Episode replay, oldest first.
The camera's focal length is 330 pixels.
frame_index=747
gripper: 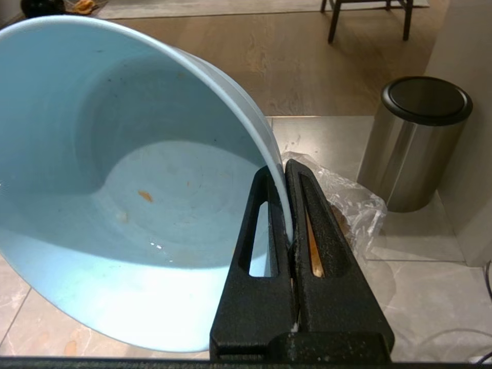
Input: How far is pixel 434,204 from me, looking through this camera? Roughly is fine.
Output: 0.9 meters.
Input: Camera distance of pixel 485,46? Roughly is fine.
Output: 0.7 meters.
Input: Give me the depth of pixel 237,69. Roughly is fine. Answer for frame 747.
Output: 1.6 meters.
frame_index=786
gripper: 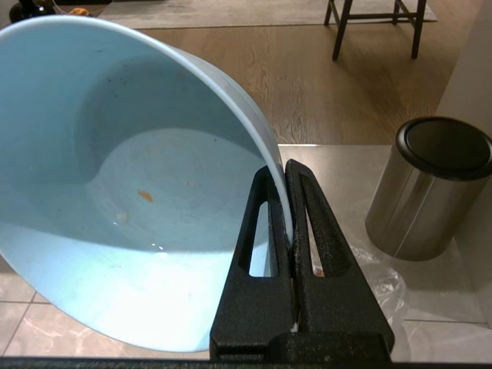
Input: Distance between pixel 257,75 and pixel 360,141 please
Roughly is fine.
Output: 0.6 meters.
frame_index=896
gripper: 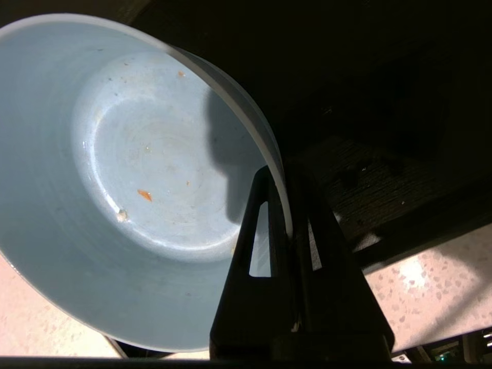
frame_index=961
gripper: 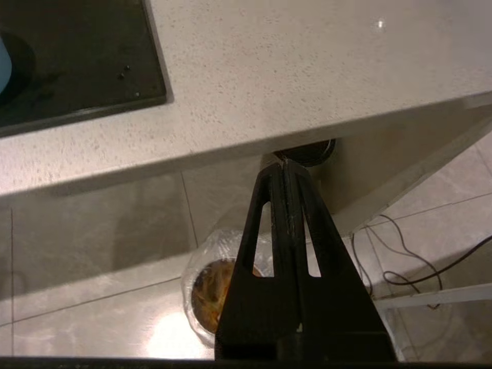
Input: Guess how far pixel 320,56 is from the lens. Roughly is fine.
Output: 0.4 meters.
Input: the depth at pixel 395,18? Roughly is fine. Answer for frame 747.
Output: 1.8 meters.
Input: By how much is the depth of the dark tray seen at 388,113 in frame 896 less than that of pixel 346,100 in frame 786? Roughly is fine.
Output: 1.2 meters.
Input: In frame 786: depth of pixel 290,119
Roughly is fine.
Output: 1.3 meters.
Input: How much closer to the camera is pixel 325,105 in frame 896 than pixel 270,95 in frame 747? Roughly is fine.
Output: 1.2 meters.
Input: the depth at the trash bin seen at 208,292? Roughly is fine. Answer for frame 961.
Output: 1.0 meters.
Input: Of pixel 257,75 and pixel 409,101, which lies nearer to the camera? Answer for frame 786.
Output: Pixel 409,101.
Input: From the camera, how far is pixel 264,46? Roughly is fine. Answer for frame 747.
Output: 1.7 meters.
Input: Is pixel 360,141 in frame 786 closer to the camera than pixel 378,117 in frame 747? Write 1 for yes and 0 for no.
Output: 0
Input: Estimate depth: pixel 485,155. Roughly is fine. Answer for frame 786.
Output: 0.7 meters.
